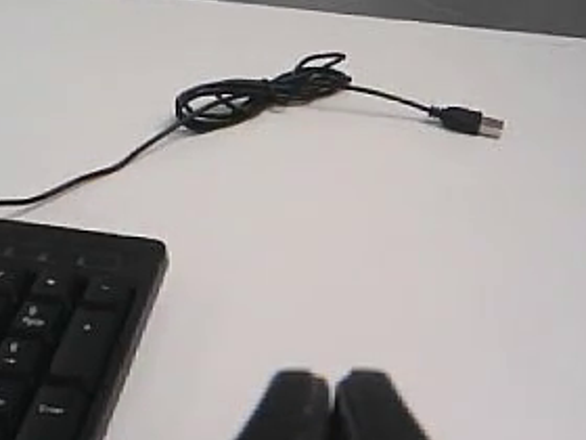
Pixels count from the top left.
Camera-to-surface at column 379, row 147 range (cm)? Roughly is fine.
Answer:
54
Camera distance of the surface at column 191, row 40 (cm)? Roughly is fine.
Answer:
62
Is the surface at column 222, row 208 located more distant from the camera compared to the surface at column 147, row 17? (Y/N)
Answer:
N.
